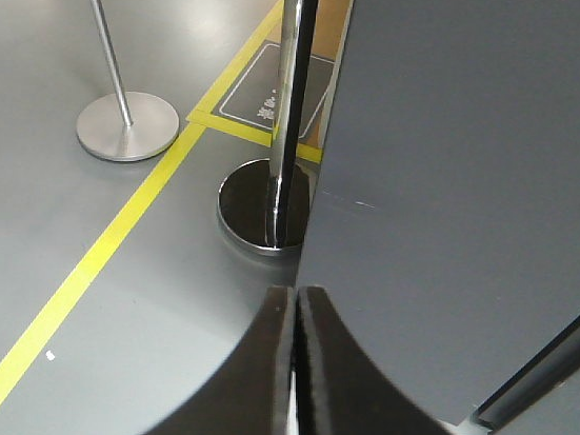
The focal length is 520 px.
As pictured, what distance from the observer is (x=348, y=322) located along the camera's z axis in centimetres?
87.5

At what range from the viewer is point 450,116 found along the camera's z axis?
1.724 ft

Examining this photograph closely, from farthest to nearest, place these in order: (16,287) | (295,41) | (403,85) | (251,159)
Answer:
(251,159) → (16,287) → (295,41) → (403,85)

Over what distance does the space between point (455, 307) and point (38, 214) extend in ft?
3.424

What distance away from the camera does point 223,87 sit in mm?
1696

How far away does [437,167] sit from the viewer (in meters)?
0.580

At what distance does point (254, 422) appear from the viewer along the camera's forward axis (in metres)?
0.070

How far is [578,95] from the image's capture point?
0.464 m

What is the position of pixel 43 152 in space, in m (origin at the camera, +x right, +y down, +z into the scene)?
(-0.679, -0.182, 1.455)

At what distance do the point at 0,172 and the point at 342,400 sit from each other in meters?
1.541

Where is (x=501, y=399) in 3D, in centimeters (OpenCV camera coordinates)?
(38.0, 32.6, 95.1)

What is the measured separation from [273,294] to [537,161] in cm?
49.0

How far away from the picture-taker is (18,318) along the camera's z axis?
1.141 metres

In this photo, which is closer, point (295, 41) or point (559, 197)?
point (559, 197)

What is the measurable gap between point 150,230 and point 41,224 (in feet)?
0.855

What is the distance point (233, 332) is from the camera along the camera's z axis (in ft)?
3.790

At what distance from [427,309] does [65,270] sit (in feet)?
2.779

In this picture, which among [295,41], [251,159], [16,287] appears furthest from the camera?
[251,159]

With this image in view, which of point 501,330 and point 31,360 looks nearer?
point 501,330

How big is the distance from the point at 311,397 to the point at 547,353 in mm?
849

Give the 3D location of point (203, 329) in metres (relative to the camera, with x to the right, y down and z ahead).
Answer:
(-0.187, 0.243, 1.154)

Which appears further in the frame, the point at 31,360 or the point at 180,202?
the point at 180,202

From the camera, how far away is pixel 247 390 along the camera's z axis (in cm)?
7.8
